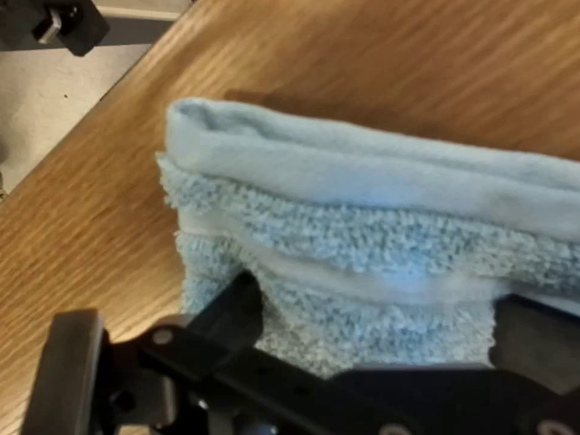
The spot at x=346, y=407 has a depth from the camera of 7.5 cm.
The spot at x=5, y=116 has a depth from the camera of 97.5 cm.
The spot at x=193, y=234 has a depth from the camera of 14.2 cm.
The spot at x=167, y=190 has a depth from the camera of 13.6 cm.
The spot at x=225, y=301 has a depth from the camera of 12.5 cm.
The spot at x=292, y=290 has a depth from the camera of 13.4 cm.
